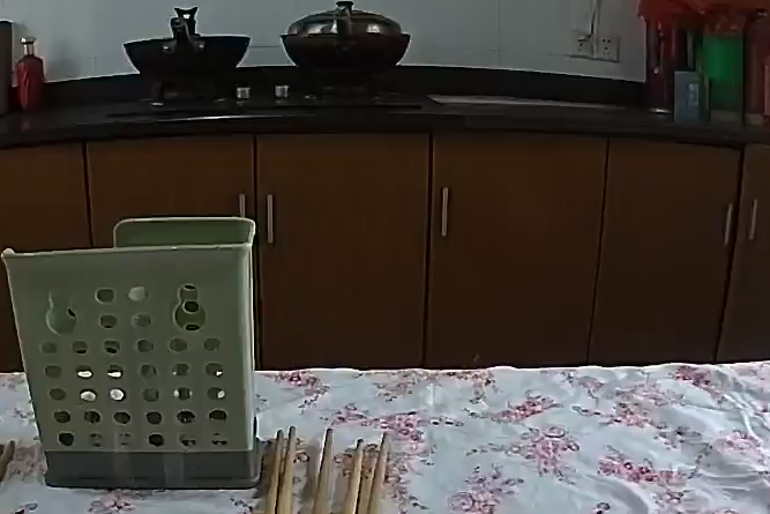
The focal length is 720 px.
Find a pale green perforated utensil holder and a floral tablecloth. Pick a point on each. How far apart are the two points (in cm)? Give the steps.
Pale green perforated utensil holder: pixel (140, 362), depth ≈ 36.9 cm
Floral tablecloth: pixel (670, 505), depth ≈ 37.7 cm
Offset in the image plane ≈ 31.1 cm
Depth offset = 37.7 - 36.9 = 0.8 cm
Straight-line distance = sqrt(offset in the image plane^2 + depth offset^2) = sqrt(31.1^2 + 0.8^2) = 31.1 cm
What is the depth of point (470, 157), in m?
1.484
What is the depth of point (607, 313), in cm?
162.5
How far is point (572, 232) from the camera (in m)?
1.548
